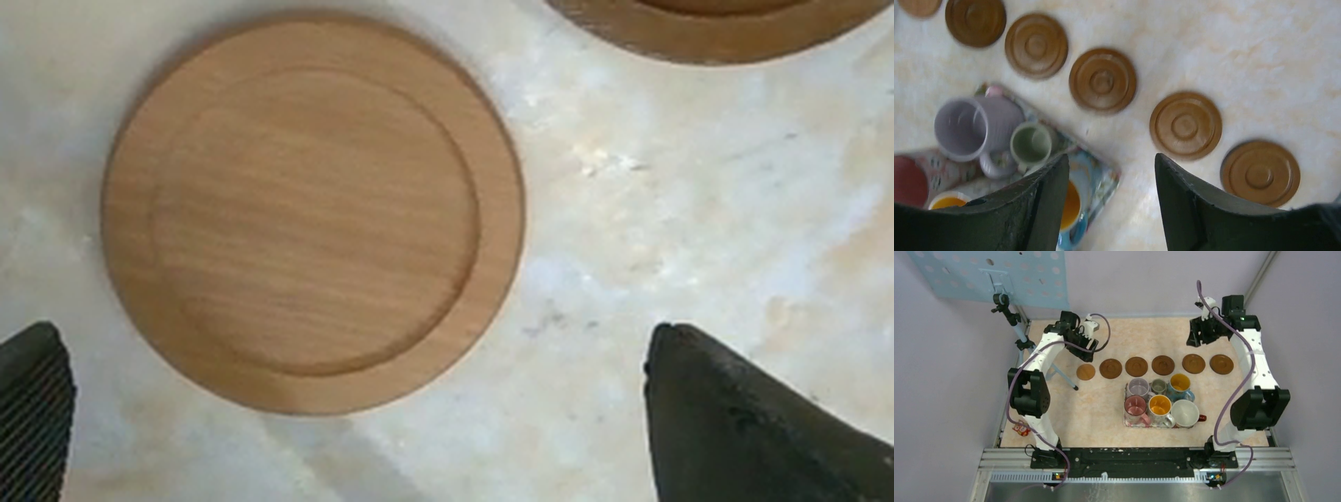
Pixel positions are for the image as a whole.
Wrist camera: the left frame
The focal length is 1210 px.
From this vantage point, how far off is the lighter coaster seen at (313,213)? 25.6 cm
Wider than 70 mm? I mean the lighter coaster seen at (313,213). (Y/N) Y
